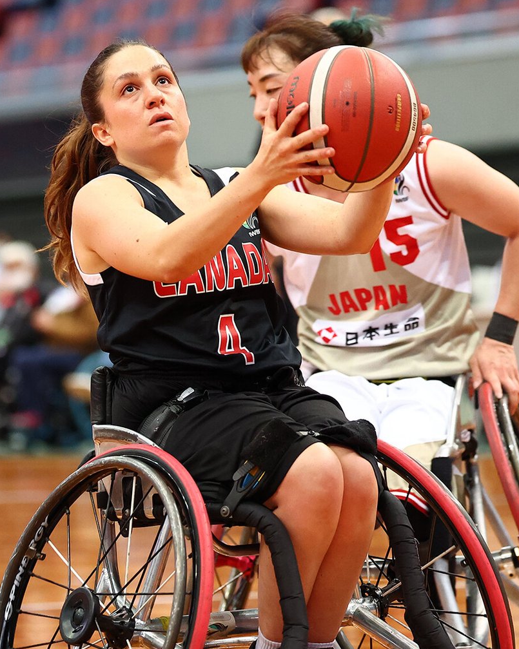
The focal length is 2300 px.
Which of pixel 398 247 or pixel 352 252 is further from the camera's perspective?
pixel 398 247

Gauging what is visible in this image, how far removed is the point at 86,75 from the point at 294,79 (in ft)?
2.35

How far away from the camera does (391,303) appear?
18.1 feet

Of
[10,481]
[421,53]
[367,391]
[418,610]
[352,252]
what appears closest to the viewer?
[418,610]

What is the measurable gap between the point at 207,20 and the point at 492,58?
472 cm

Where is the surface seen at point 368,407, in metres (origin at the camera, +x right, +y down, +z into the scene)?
(0.25, 0.19, 5.18)

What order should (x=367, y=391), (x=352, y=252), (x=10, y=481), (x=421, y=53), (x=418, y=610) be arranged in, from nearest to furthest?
1. (x=418, y=610)
2. (x=352, y=252)
3. (x=367, y=391)
4. (x=10, y=481)
5. (x=421, y=53)

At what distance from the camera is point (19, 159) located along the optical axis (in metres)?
24.1

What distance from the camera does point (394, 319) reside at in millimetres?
5519

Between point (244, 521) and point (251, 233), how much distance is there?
2.81 feet

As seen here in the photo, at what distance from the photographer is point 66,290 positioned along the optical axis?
18601 millimetres

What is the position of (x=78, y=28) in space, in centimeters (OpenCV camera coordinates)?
(-195, -320, 2483)

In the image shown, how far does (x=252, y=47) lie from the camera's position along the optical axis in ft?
18.5

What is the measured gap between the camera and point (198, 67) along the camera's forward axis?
835 inches

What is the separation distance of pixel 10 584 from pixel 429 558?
0.92 meters

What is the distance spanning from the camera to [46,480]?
1431 cm

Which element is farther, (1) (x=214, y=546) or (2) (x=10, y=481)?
(2) (x=10, y=481)

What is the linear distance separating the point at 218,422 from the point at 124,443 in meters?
0.23

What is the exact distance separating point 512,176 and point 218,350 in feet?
53.6

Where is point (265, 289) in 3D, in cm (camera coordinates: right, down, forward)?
(1, -7, 431)

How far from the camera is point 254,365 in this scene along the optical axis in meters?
4.11

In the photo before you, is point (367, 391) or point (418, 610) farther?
point (367, 391)

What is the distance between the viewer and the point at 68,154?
4.69 m
